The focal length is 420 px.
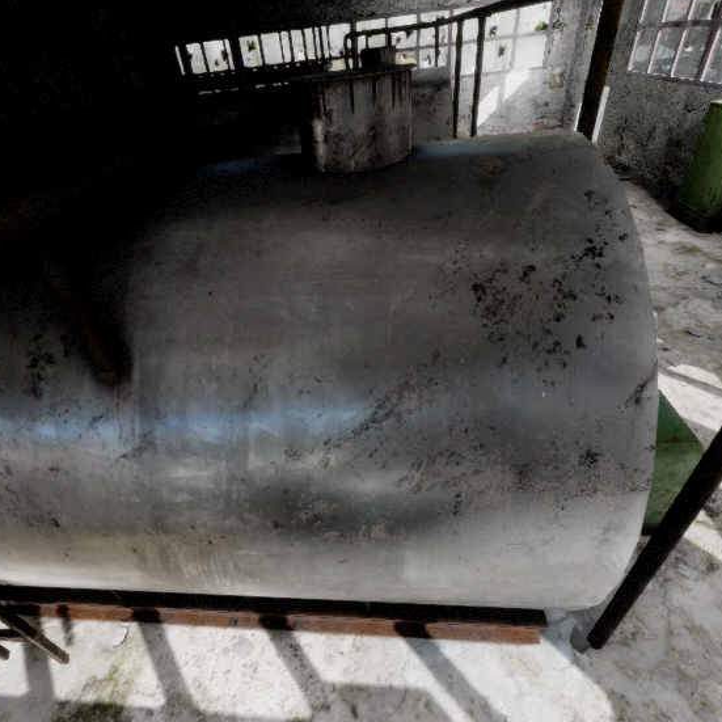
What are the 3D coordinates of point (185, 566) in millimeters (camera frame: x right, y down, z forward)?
(-1079, 1260, 2507)

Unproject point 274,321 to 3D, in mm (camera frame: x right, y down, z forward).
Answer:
(-440, -197, 2098)

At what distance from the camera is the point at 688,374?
6.35m

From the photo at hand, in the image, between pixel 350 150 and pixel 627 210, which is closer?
pixel 627 210

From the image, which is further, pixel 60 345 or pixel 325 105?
pixel 325 105

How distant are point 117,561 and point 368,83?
3.14 m

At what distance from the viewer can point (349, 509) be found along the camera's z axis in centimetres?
217

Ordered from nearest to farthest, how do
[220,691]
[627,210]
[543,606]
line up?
[627,210] → [543,606] → [220,691]

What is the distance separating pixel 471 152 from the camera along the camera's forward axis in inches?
101

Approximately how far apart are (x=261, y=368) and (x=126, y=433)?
2.68 ft

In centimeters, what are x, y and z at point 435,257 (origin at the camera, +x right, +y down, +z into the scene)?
(36, -51, 210)

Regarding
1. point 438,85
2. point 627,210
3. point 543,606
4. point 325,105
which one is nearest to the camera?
point 627,210

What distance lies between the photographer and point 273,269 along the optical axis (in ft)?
7.10

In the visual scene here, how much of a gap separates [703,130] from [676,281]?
171 inches

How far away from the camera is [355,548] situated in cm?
229

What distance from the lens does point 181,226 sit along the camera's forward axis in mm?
2352

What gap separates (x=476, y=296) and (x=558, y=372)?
51cm

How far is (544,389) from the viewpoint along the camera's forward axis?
6.45 feet

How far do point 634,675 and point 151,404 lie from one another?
14.1ft

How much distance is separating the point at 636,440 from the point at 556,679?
9.10ft

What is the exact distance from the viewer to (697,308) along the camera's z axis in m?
7.69

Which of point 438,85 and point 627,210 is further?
point 438,85

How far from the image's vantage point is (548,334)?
1.97 meters
